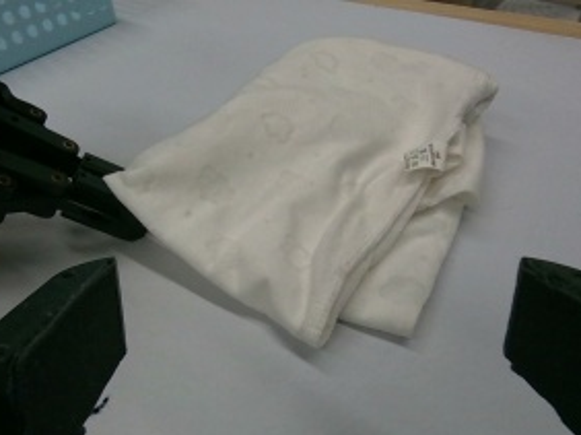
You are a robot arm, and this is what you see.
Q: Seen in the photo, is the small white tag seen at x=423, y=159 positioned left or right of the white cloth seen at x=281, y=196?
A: Right.
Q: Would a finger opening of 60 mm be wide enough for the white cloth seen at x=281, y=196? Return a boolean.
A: False
